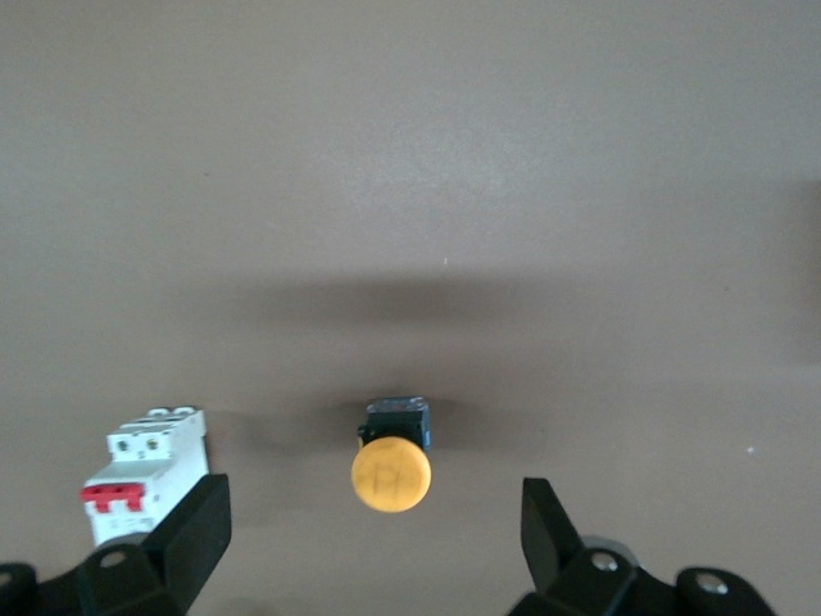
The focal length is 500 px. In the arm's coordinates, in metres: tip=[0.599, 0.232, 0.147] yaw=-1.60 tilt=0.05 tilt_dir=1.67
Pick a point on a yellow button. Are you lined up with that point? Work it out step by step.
Yellow button: pixel (391, 469)
Where the gripper would land: (406, 374)
Gap right in the picture ≈ -0.003 m
Gap up in the picture ≈ -0.027 m
Picture right, in the arm's axes = (cos(yaw), sin(yaw)) = (cos(-1.60), sin(-1.60)) = (-0.029, -1.000)
Picture up, in the arm's axes = (-sin(yaw), cos(yaw)) = (1.000, -0.029)
Move = gap right * picture right + gap up * picture up = -0.003 * (-0.029, -1.000) + (-0.027) * (1.000, -0.029) = (-0.027, 0.004) m
New position = tip + move = (0.599, 0.232) + (-0.027, 0.004) = (0.572, 0.236) m
Distance to move = sqrt((-0.027)^2 + 0.004^2) = 0.027 m
Lined up (within 0.02 m)? 0.027 >= 0.02, so no
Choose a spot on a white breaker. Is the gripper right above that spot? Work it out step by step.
White breaker: pixel (158, 449)
Where the gripper would land: (406, 374)
Gap right in the picture ≈ -0.141 m
Gap up in the picture ≈ -0.033 m
Picture right, in the arm's axes = (cos(yaw), sin(yaw)) = (cos(-1.60), sin(-1.60)) = (-0.029, -1.000)
Picture up, in the arm's axes = (-sin(yaw), cos(yaw)) = (1.000, -0.029)
Move = gap right * picture right + gap up * picture up = -0.141 * (-0.029, -1.000) + (-0.033) * (1.000, -0.029) = (-0.029, 0.142) m
New position = tip + move = (0.599, 0.232) + (-0.029, 0.142) = (0.570, 0.374) m
Distance to move = sqrt((-0.029)^2 + 0.142^2) = 0.145 m
Lined up (within 0.02 m)? 0.145 >= 0.02, so no
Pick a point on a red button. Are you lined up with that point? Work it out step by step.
Red button: pixel (100, 494)
Where the gripper would land: (406, 374)
Gap right in the picture ≈ -0.157 m
Gap up in the picture ≈ -0.045 m
Picture right, in the arm's axes = (cos(yaw), sin(yaw)) = (cos(-1.60), sin(-1.60)) = (-0.029, -1.000)
Picture up, in the arm's axes = (-sin(yaw), cos(yaw)) = (1.000, -0.029)
Move = gap right * picture right + gap up * picture up = -0.157 * (-0.029, -1.000) + (-0.045) * (1.000, -0.029) = (-0.040, 0.158) m
New position = tip + move = (0.599, 0.232) + (-0.040, 0.158) = (0.559, 0.390) m
Distance to move = sqrt((-0.040)^2 + 0.158^2) = 0.163 m
Lined up (within 0.02 m)? 0.163 >= 0.02, so no
